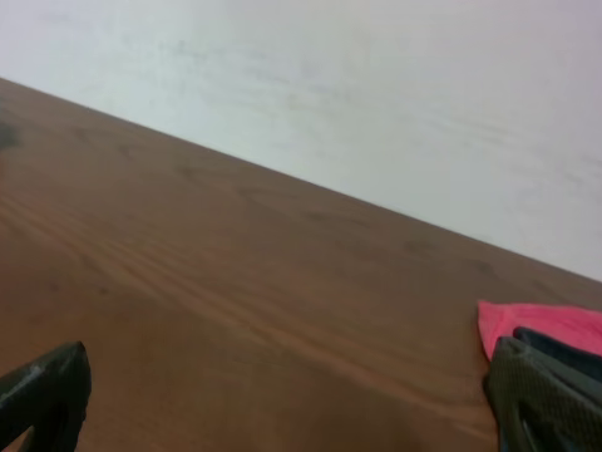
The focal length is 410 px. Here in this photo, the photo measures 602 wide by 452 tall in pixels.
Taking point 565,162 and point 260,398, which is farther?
point 565,162

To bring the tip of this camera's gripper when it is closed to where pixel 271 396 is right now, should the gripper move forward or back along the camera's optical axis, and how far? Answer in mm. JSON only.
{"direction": "forward", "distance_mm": 194}

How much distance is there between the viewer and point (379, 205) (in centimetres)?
60.4

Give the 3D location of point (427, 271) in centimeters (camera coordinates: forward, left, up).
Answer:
(48.2, -14.7, -5.4)

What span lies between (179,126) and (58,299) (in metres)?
0.406

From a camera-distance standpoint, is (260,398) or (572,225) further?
(572,225)

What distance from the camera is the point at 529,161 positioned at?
0.519m

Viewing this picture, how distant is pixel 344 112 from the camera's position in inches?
22.29

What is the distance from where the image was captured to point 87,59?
664 mm

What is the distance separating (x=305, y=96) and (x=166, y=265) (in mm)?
320

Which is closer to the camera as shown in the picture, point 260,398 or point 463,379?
point 260,398

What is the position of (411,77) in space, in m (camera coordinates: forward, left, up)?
(0.521, -0.141, 0.189)

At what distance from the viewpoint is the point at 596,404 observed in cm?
6.6

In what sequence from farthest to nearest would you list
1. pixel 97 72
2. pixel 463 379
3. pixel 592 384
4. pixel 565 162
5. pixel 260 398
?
pixel 97 72, pixel 565 162, pixel 463 379, pixel 260 398, pixel 592 384

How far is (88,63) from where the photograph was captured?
2.183 feet

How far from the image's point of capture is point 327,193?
0.605m

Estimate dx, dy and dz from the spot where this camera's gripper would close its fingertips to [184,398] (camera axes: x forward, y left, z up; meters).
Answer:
(0.176, 0.075, -0.082)

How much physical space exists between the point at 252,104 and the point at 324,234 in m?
0.237

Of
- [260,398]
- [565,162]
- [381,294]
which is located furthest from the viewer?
[565,162]

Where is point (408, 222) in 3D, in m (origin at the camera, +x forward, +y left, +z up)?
(0.585, -0.152, 0.005)

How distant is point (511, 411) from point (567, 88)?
50.8cm

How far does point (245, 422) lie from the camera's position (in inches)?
10.52

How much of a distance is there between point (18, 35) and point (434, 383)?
2.754 feet

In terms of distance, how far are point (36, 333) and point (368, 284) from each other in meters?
0.301

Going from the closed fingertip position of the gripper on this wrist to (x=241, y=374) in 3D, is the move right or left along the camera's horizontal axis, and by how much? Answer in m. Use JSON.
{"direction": "left", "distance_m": 0.040}

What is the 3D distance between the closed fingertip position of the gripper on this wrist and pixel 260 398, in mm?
212

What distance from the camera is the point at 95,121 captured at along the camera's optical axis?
2.147 ft
